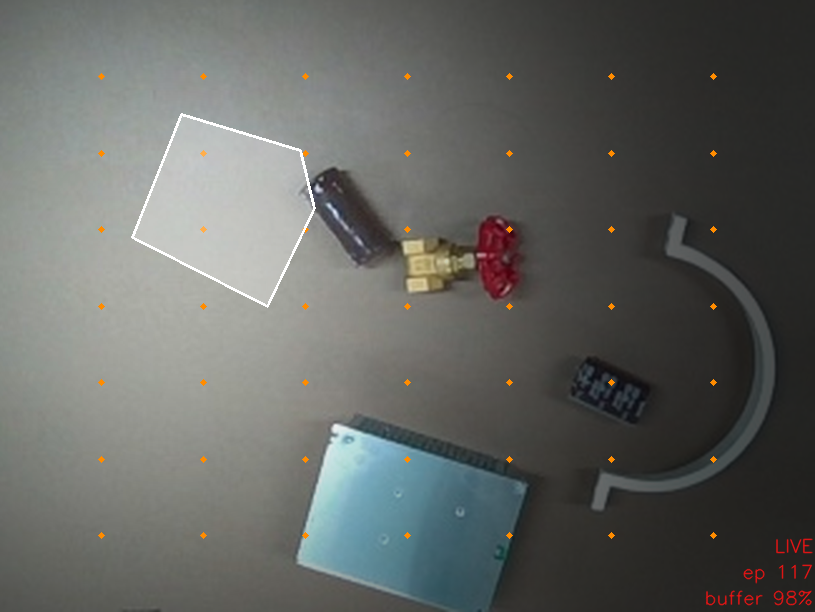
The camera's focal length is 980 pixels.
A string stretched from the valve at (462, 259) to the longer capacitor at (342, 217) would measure 81 millimetres.
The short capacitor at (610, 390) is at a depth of 624 millimetres.
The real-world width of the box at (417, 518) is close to 132 millimetres.
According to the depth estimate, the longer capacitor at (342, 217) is 618 millimetres from the camera.
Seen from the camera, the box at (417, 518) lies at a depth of 624 millimetres.
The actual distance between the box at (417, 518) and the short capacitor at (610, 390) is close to 149 millimetres.
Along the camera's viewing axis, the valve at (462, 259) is 623 millimetres out.
